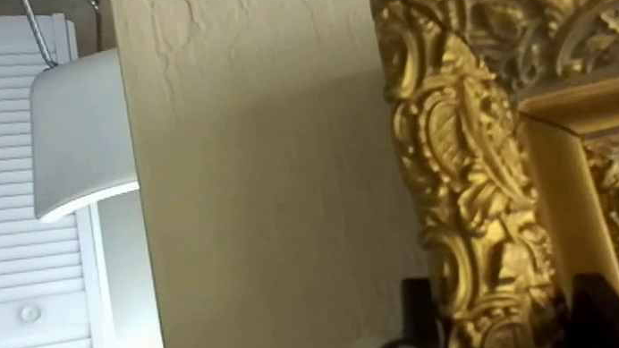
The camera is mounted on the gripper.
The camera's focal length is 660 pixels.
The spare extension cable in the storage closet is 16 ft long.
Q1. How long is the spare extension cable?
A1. 16 ft

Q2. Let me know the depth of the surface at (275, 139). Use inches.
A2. 9.3 inches

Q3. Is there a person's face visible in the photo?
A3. No, there's no face visible.

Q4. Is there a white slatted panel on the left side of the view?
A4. Yes, a white slatted panel is at the left edge.

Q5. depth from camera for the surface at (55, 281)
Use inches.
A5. 68.3 inches

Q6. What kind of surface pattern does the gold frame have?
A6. It has ornate raised scrolls and leaf-like shapes.

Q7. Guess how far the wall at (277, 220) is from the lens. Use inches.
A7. 8.9 inches

